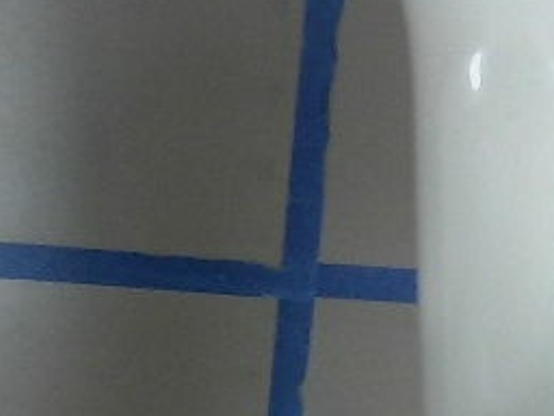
Guess how far the surface at column 230, row 202 is from the lens.
[A] 101 centimetres [B] 27 centimetres [C] 65 centimetres [D] 42 centimetres
B

Please report the distance between the lens and the surface at column 81, row 118.
[A] 88 centimetres [B] 49 centimetres [C] 27 centimetres
C

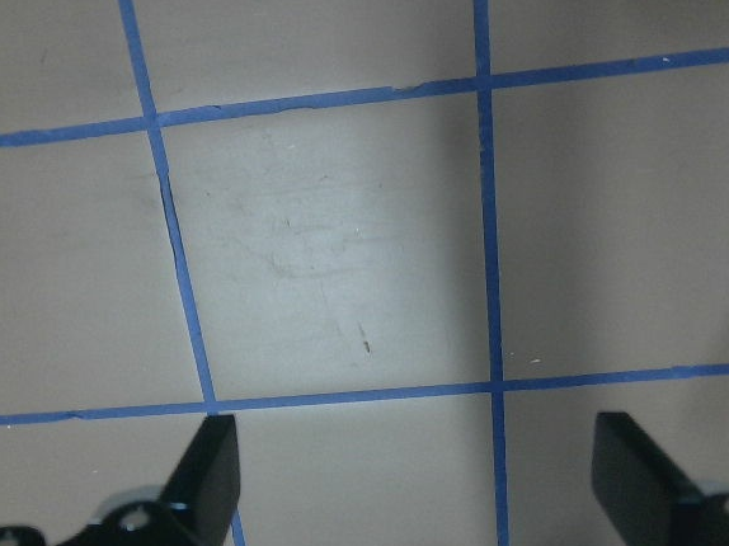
Guess how far the surface at column 554, row 427 is from the lens.
[A] 23 centimetres [B] 104 centimetres [C] 49 centimetres
C

Please report the distance between the lens and the surface at column 78, row 499.
[A] 54 centimetres [B] 248 centimetres [C] 116 centimetres
A

